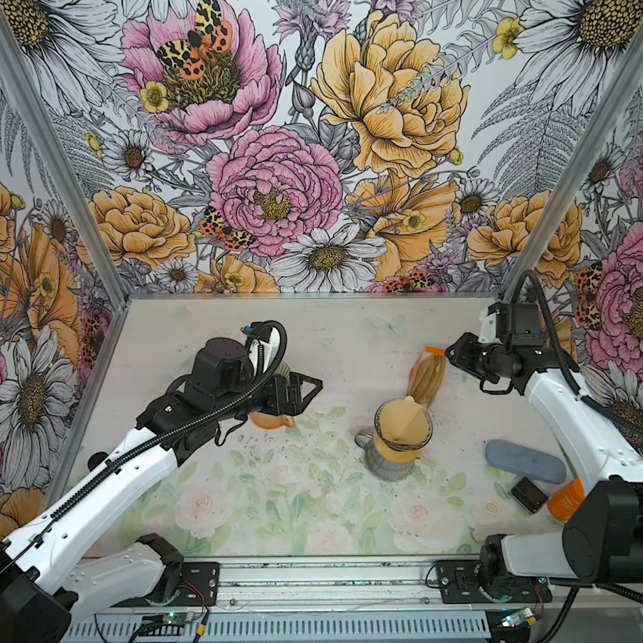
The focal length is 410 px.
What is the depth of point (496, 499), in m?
0.86
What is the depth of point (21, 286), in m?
0.84
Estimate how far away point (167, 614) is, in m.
0.72
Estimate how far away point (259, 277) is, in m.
1.24
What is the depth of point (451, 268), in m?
1.22
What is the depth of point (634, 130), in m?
0.82
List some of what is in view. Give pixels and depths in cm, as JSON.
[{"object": "clear grey glass carafe", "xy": [380, 468], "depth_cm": 85.6}, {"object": "wooden ring holder front", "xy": [389, 454], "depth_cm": 80.7}, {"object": "small black box", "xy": [526, 491], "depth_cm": 84.0}, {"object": "green circuit board", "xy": [509, 621], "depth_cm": 72.0}]
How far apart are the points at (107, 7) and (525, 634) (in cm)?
134.9
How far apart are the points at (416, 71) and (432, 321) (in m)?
0.65
